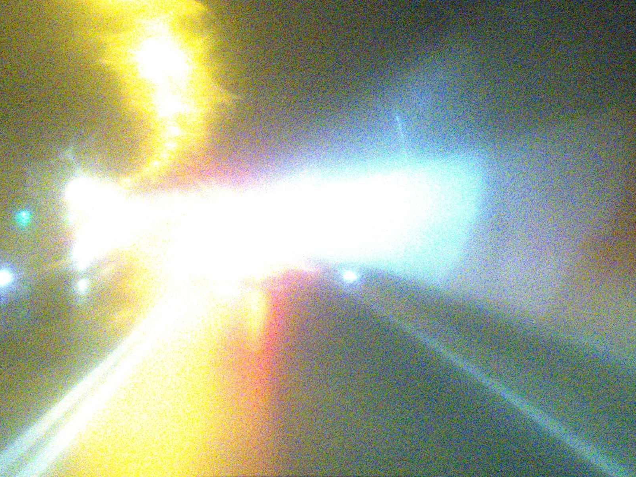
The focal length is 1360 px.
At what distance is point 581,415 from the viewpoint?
9.79 metres

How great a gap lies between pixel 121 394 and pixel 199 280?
19.6 meters

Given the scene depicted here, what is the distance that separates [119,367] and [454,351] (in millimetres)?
4131

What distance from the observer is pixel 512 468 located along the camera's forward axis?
8681 mm

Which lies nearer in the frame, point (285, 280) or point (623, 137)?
point (623, 137)

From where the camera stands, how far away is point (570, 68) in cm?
1645

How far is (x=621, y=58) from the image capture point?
13814 millimetres

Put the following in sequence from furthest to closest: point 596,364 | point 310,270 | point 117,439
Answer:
1. point 310,270
2. point 596,364
3. point 117,439

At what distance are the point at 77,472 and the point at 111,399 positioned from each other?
2.94 m

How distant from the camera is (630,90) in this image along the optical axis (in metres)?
13.9

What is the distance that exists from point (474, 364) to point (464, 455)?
5407mm

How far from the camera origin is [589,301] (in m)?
15.5

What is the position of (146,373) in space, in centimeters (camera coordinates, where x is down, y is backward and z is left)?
(131, -1330, 168)

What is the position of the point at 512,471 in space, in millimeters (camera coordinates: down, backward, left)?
(1444, -8505, -1216)

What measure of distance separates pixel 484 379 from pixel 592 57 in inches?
166

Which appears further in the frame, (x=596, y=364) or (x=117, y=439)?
(x=596, y=364)

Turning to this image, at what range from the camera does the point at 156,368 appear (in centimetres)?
1398

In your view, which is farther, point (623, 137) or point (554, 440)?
point (623, 137)

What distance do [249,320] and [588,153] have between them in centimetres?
1543

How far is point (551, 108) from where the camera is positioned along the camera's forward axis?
17.2 meters

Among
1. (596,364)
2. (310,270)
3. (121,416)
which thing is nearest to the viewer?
(121,416)

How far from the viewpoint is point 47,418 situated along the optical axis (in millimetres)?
9923

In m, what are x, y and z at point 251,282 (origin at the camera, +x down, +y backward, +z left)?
(1.00, -31.18, 1.52)
